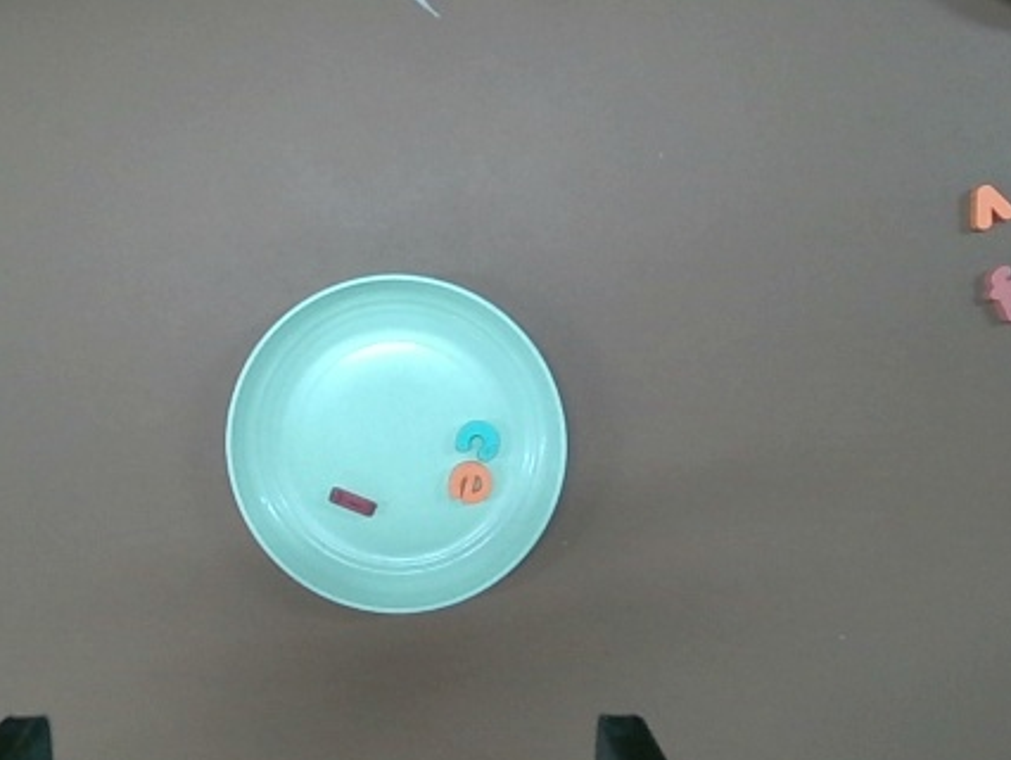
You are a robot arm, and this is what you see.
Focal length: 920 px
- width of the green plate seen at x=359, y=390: 19.8 centimetres.
